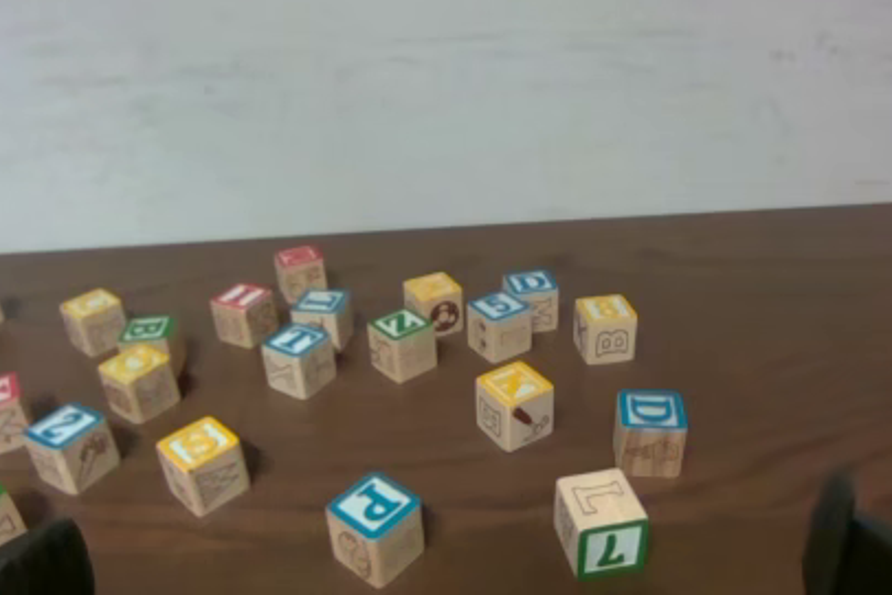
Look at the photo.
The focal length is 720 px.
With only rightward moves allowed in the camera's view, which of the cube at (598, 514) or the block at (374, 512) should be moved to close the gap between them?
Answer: the block
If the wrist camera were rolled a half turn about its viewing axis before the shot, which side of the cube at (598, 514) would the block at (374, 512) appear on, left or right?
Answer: right
